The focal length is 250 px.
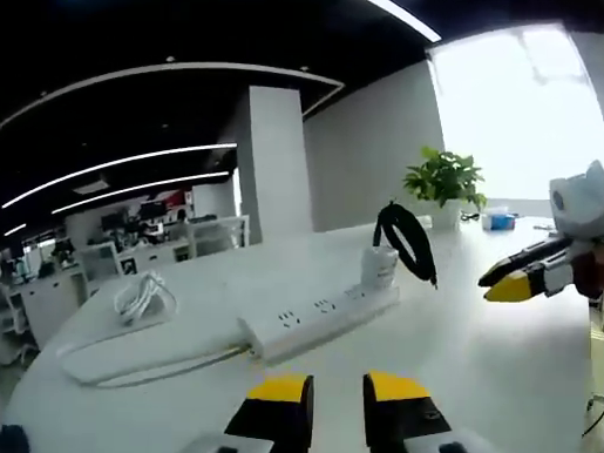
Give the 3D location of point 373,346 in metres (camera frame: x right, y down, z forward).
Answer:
(0.067, 0.114, 0.209)

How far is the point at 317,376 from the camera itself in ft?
0.583

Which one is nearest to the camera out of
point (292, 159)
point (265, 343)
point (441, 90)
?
point (265, 343)

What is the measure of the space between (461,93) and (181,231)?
3255 millimetres

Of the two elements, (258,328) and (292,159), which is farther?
(292,159)

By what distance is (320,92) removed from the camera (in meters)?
3.441

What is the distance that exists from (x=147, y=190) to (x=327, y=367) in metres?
5.863

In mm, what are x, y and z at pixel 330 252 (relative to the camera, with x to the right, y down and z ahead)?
(81, 76, 706)

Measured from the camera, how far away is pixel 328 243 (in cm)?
87.0

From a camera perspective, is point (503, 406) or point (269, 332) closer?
point (503, 406)

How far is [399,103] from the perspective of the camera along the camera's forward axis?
247.4cm

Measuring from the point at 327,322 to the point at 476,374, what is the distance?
0.155m

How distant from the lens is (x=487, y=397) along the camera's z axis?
108 millimetres

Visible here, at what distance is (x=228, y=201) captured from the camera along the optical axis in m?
5.647

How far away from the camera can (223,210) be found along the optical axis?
5578 mm

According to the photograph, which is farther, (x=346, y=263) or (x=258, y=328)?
(x=346, y=263)

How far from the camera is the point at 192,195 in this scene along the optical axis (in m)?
5.238

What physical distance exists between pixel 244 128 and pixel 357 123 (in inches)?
57.61

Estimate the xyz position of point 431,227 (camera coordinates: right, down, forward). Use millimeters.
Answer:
(572, -9, 1001)

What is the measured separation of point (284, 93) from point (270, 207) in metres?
1.578

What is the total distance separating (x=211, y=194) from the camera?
17.833ft

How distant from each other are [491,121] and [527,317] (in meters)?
2.303

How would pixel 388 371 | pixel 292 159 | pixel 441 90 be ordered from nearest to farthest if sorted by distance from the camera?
1. pixel 388 371
2. pixel 441 90
3. pixel 292 159
